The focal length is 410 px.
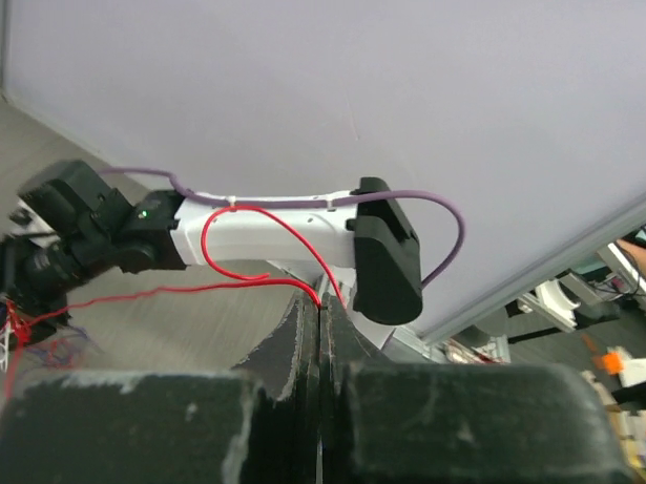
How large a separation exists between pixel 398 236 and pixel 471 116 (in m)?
0.317

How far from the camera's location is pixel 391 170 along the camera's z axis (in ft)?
2.343

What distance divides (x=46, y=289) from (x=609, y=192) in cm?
80.2

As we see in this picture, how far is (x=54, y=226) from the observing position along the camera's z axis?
0.412m

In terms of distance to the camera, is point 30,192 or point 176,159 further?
point 176,159

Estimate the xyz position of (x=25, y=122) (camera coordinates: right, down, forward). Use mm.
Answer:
(-519, -209, 720)

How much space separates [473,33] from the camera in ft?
1.830

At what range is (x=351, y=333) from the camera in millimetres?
100

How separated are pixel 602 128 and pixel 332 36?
0.419 m

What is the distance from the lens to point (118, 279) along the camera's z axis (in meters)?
0.645

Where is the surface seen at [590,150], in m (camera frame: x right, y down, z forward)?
(0.410, -0.140, 0.623)

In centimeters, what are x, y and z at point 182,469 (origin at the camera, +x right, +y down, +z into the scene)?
(-1.0, 1.6, 2.9)

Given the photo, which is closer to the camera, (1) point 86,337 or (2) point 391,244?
(2) point 391,244

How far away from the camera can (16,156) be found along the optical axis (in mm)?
671

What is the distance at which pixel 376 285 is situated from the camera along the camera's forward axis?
1.246ft

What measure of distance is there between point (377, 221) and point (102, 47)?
597 mm

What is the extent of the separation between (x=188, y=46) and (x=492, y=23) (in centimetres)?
44.9

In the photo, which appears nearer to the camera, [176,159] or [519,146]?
[519,146]

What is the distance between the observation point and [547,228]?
0.722 m

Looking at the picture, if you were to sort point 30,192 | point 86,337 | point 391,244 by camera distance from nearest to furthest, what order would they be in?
point 391,244
point 30,192
point 86,337

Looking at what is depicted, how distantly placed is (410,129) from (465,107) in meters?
0.089

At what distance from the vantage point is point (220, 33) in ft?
2.051

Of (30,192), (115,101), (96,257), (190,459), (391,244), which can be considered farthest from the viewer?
(115,101)
